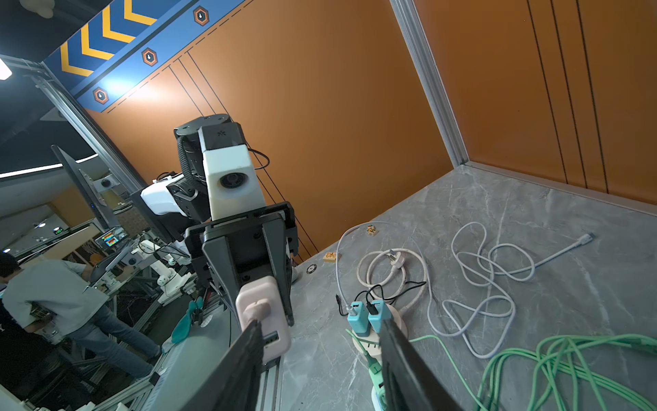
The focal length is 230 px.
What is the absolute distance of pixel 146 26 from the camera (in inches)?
26.57

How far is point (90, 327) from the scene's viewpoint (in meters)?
2.037

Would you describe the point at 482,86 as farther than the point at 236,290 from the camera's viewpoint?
Yes

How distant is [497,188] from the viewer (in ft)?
1.981

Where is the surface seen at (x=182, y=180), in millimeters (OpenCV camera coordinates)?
(-198, -24, 330)

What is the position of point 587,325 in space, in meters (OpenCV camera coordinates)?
(0.350, 0.156, 0.303)

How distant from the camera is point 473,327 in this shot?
14.65 inches

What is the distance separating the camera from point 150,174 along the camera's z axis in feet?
2.625

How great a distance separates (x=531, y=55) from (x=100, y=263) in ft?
3.968

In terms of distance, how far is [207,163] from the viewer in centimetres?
15.6

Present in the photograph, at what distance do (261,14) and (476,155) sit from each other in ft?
2.624

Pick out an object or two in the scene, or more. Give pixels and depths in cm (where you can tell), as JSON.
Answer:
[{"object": "round pink socket", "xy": [398, 317]}, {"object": "pink charger block", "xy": [270, 331], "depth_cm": 13.7}, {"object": "pink cable plug", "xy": [257, 308]}]

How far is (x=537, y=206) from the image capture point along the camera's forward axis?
492 mm

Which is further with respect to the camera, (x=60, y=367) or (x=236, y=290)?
(x=60, y=367)

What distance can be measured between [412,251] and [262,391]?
441mm

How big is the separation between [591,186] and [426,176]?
0.419 metres

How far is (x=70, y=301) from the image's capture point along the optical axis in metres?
1.909

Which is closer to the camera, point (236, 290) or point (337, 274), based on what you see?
point (236, 290)
